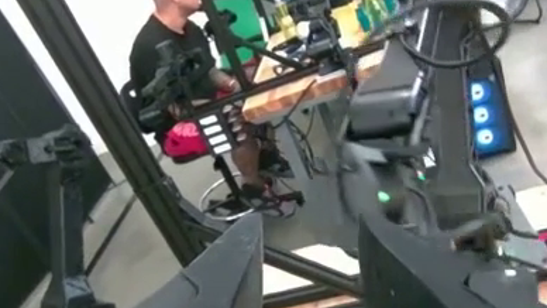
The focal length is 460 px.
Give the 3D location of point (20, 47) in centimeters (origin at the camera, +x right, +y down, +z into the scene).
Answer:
(-185.3, -78.0, 335.7)

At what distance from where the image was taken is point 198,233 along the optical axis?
0.607 m

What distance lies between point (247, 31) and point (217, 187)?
0.923 m

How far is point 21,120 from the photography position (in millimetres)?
3147

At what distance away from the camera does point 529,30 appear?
3288 mm

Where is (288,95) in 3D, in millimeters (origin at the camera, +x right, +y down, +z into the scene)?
(52, -206, 1620)

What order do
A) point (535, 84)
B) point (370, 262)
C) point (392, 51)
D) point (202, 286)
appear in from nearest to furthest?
point (202, 286), point (370, 262), point (392, 51), point (535, 84)

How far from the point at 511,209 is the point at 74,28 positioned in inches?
24.57

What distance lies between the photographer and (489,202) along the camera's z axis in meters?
0.540

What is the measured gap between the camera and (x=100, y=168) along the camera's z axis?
3725 millimetres

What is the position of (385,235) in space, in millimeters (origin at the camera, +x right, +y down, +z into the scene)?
(22, 16, 91)

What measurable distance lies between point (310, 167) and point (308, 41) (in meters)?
0.484

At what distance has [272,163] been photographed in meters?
2.210

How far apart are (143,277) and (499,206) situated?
2400mm

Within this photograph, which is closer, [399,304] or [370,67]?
[399,304]

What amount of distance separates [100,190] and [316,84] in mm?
2638

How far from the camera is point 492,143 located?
214.5 centimetres

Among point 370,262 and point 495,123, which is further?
point 495,123

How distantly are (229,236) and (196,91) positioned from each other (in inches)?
70.63

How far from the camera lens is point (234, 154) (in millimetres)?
1965

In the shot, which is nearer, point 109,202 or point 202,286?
point 202,286

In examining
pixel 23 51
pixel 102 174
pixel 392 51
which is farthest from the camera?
pixel 102 174

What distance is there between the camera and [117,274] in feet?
9.128
